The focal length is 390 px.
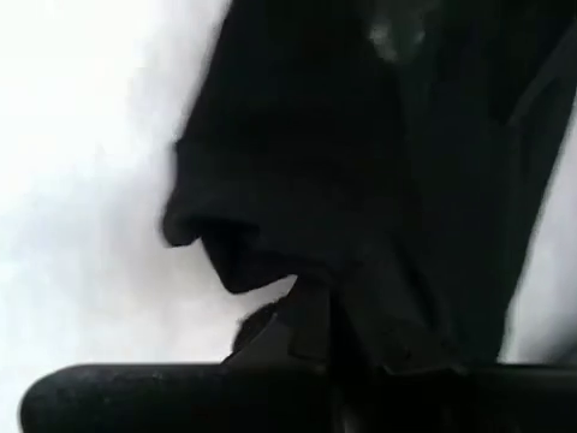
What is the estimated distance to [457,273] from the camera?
20.6cm

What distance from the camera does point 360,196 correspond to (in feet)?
0.639

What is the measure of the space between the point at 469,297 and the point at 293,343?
0.175m

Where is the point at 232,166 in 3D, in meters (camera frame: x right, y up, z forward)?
(-0.026, 0.024, 0.184)

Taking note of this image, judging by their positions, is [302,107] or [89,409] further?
[302,107]

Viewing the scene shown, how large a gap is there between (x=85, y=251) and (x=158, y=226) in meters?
0.034

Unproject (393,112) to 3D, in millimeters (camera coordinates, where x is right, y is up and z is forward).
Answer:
(53, 53, 197)

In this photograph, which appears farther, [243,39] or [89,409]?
[243,39]

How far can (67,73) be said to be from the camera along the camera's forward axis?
17.3 centimetres

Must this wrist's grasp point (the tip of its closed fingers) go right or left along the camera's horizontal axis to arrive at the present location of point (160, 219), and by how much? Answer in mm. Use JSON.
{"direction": "left", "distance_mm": 71}

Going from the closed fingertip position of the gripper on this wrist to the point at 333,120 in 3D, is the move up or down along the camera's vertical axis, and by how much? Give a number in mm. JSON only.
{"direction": "up", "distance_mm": 66}

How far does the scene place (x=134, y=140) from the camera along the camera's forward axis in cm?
17.9

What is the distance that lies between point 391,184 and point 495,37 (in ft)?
0.301

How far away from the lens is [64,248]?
0.580ft

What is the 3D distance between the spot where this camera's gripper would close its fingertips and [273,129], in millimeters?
100

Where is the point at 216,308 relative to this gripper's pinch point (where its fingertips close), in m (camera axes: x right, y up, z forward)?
(-0.046, -0.026, 0.081)

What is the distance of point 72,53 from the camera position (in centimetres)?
17.3

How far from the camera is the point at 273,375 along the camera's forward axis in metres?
0.035

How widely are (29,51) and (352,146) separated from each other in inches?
5.99

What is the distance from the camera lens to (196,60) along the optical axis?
0.181 m

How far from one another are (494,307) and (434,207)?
0.067 m

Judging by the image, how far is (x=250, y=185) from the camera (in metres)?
0.184

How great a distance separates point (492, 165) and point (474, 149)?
1.3 cm

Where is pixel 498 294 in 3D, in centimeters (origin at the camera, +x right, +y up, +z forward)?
(11.5, -4.2, 21.2)

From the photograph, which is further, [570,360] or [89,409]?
[570,360]
